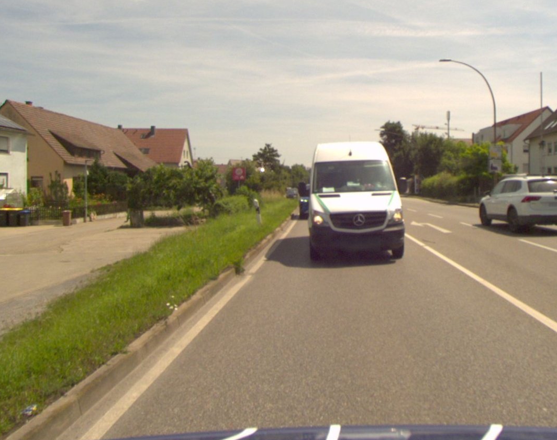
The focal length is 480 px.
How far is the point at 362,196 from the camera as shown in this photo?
9.88m

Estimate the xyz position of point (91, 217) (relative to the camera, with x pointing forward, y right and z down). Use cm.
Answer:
(3397, -1217, -31)

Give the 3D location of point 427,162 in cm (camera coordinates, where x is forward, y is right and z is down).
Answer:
(6699, 2227, -843)

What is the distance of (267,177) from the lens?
5785 cm

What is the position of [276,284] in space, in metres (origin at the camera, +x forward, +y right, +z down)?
(8.25, 0.04, 1.07)

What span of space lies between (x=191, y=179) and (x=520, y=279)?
22.9m

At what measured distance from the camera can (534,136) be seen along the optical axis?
5455cm

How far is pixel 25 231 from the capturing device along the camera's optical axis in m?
29.0

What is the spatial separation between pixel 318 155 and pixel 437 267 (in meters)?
3.68

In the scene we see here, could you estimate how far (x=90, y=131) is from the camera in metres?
59.8

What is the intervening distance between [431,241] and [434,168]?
5881 cm

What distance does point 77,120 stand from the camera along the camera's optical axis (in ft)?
192

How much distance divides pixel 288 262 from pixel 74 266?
22.7 feet

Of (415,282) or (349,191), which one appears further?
(349,191)

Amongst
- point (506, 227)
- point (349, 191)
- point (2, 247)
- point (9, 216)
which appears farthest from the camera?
point (9, 216)

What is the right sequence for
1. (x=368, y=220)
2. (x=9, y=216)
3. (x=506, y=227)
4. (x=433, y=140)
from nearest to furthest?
(x=368, y=220) → (x=506, y=227) → (x=9, y=216) → (x=433, y=140)

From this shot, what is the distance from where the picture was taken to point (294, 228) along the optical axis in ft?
61.4

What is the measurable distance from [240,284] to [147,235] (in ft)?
51.0

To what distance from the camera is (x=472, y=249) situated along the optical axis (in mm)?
11227

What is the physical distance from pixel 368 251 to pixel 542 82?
2028cm

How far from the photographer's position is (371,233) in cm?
913

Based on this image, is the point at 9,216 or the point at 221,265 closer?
the point at 221,265

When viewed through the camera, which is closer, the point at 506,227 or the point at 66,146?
the point at 506,227
